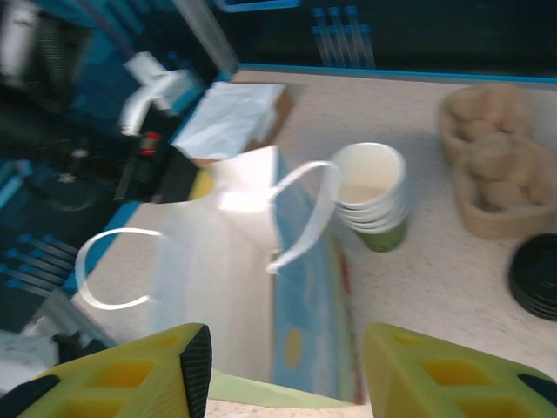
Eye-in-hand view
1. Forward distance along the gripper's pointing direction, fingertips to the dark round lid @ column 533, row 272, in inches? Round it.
10 in ahead.
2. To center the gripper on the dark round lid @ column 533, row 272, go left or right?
Right, as far as I can tell.
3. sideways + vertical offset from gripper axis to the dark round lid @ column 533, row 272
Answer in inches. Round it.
It's 11 in right and 6 in down.
